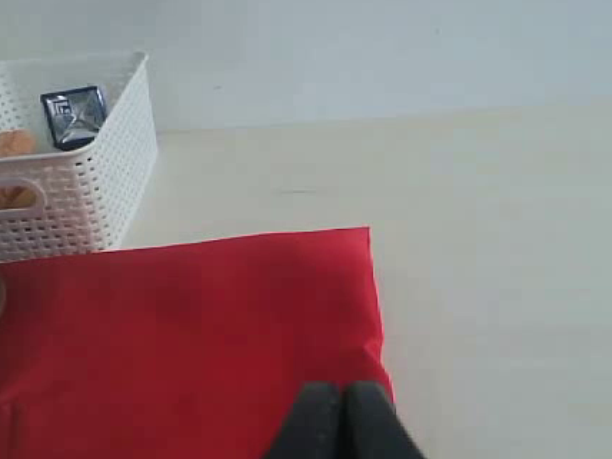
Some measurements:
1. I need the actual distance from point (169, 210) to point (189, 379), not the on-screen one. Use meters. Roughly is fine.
approx 0.21 m
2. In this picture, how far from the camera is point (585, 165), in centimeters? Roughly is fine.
Approximately 56 cm.
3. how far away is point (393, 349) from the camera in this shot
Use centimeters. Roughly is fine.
Somewhere near 40 cm.
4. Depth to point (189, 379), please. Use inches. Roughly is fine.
Estimated at 15 in.
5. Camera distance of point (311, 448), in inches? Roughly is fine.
4 in from the camera.
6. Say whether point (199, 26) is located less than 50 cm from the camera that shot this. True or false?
False
